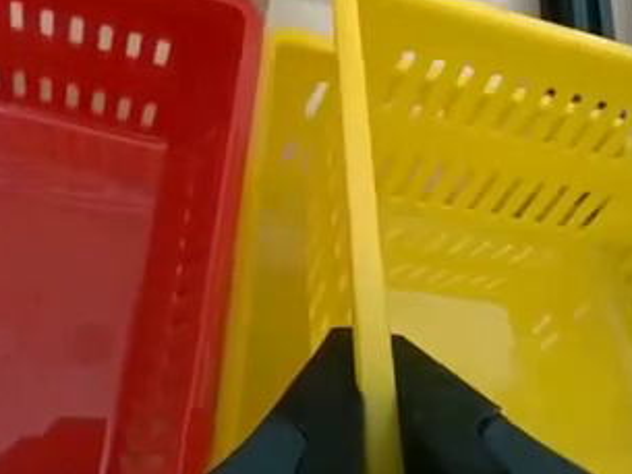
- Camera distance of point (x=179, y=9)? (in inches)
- 6.6 inches
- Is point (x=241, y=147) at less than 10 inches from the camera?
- yes
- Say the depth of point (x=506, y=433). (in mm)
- 71 millimeters
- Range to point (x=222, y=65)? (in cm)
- 17.0 centimeters
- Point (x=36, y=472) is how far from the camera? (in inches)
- 6.7 inches
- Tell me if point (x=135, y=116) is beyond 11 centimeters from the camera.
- yes
